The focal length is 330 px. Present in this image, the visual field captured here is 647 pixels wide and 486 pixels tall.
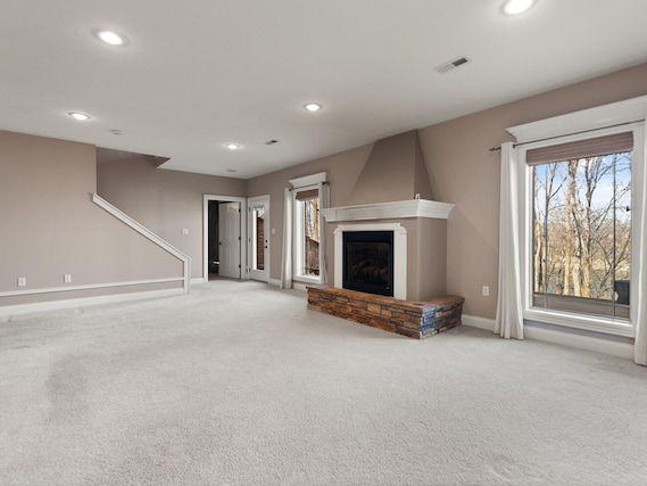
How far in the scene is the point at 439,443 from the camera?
5.76 feet

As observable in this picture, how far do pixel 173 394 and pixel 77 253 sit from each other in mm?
4156

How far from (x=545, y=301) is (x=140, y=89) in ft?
15.8

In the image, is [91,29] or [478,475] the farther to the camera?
[91,29]

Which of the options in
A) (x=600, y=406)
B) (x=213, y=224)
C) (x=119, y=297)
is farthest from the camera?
(x=213, y=224)

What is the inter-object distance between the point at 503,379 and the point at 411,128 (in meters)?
3.26

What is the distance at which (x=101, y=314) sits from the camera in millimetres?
4782

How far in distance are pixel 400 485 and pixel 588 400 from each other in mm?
1602

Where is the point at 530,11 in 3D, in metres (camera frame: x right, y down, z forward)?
(1.38, -1.53, 2.16)

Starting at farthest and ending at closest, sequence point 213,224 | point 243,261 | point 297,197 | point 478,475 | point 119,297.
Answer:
point 213,224 → point 243,261 → point 297,197 → point 119,297 → point 478,475

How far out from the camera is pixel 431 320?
364 cm

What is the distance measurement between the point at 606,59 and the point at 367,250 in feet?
10.1

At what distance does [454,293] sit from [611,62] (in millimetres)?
2722

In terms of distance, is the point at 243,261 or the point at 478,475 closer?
the point at 478,475

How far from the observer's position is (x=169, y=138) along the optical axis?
202 inches

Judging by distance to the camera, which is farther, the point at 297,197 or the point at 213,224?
the point at 213,224

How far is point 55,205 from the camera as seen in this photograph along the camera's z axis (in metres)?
5.15

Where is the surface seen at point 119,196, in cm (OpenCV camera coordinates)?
(-409, -94, 692)

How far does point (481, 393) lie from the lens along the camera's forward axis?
229 cm

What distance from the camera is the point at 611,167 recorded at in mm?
3151

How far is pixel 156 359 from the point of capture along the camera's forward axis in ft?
9.98

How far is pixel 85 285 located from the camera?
17.8ft

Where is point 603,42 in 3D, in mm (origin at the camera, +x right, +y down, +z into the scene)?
(2156, -1540, 2477)
